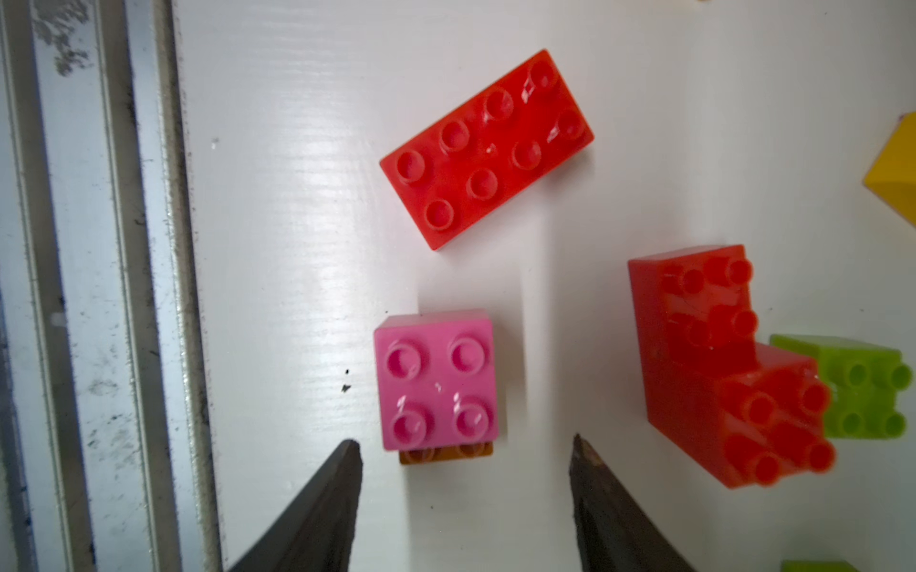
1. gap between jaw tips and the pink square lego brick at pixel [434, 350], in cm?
The pink square lego brick at pixel [434, 350] sits 3.5 centimetres from the gripper's fingertips.
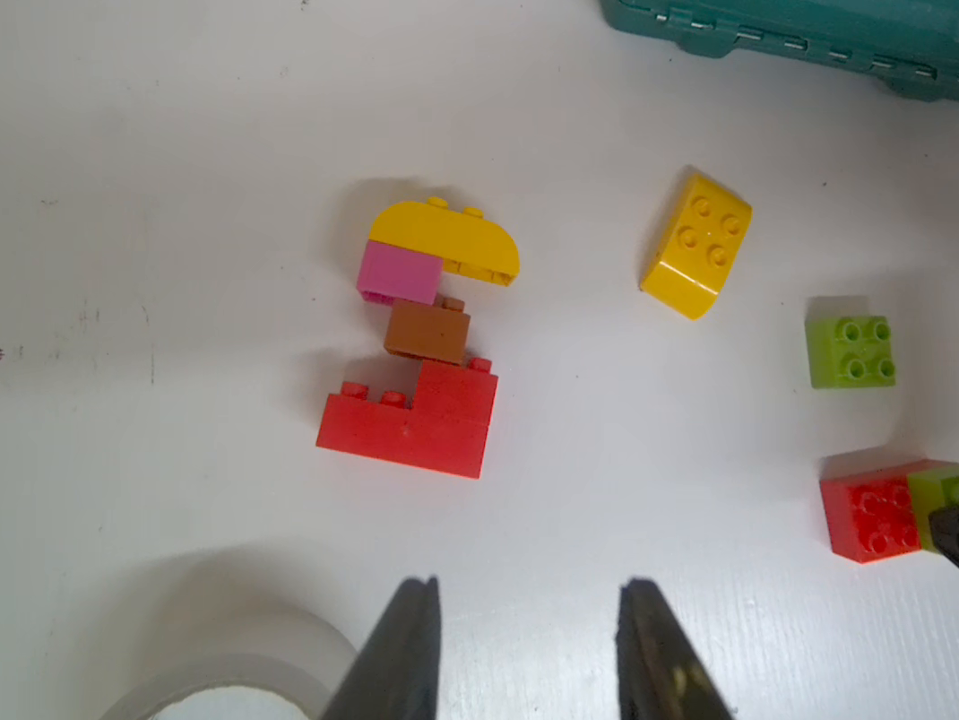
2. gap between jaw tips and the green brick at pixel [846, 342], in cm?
The green brick at pixel [846, 342] sits 23.7 centimetres from the gripper's fingertips.
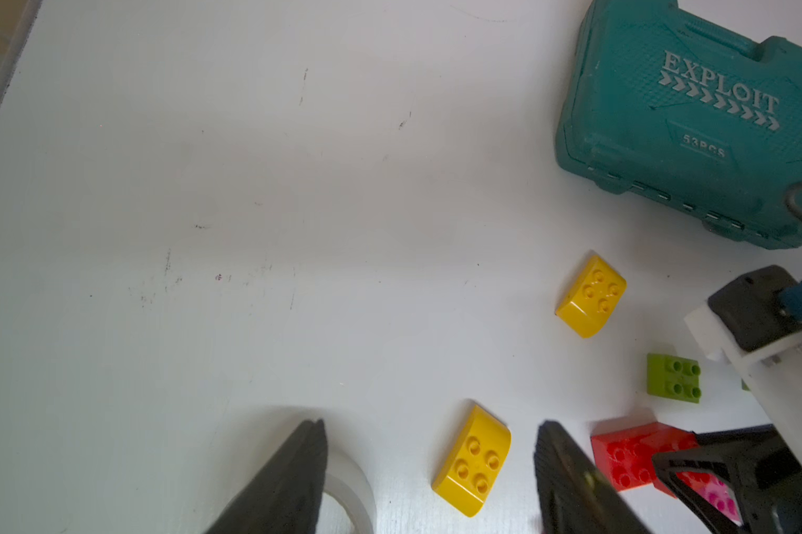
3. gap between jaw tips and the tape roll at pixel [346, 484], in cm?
The tape roll at pixel [346, 484] sits 15.4 centimetres from the gripper's fingertips.
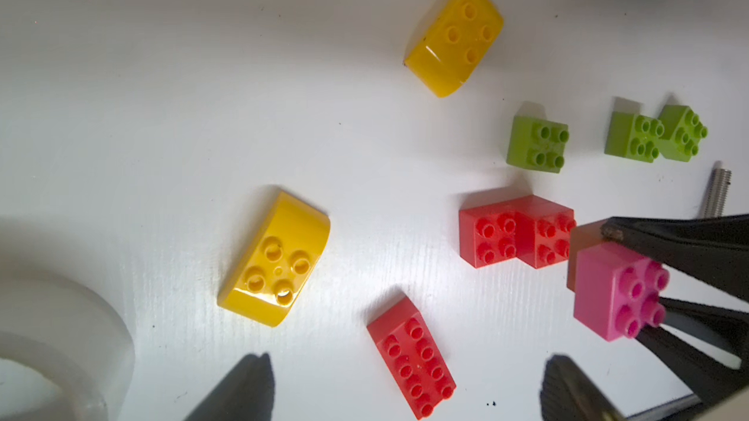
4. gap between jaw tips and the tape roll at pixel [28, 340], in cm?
The tape roll at pixel [28, 340] sits 14.6 centimetres from the gripper's fingertips.
